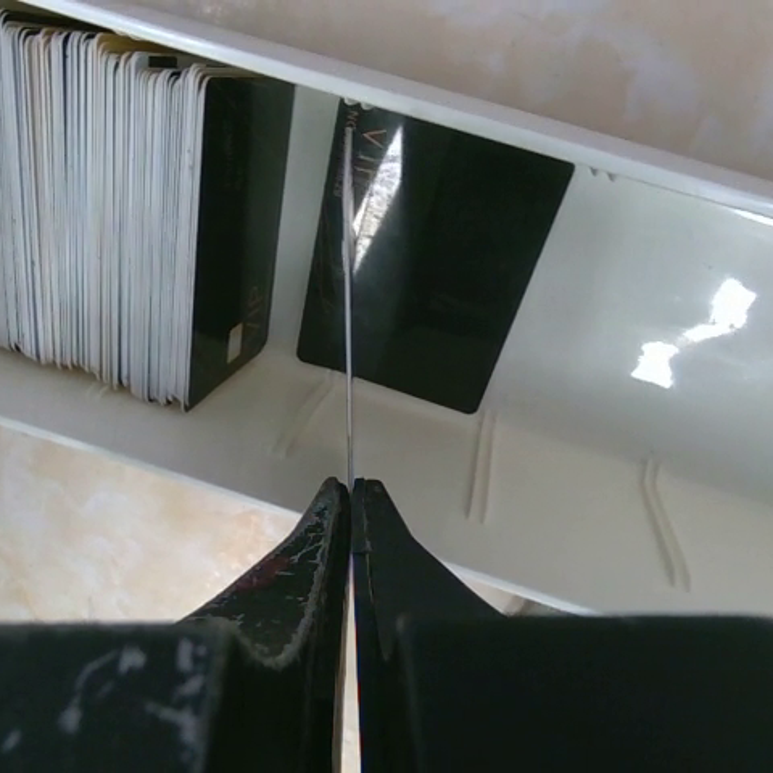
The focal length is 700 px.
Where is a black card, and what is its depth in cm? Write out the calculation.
Location: (456, 192)
Endpoints: (320, 229), (523, 289)
Span in the image = sqrt((523 - 320)^2 + (289 - 229)^2) = 212 px
True span ≈ 6.5 cm
Depth = focal length * true span / span in the image = 700 * 6.5 / 212 = 21.5 cm
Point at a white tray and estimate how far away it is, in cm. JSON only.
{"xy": [756, 442], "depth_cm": 22.0}
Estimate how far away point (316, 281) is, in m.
0.22
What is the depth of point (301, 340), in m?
0.23
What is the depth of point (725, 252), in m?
0.20
